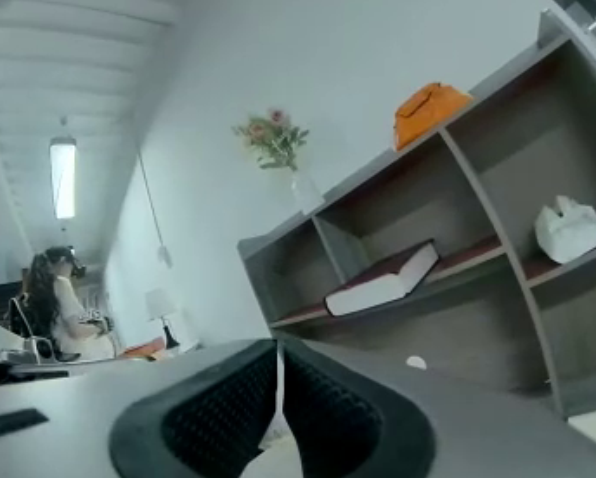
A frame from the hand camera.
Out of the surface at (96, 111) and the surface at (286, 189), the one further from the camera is the surface at (96, 111).
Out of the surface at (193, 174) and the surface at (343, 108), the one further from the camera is the surface at (193, 174).
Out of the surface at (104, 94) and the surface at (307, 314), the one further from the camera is the surface at (104, 94).
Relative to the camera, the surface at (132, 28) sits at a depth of 1.32 meters.
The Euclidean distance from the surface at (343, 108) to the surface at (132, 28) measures 1.88 meters.
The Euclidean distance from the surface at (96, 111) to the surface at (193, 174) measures 1.61 meters.
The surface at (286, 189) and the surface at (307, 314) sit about 0.39 meters from each other.
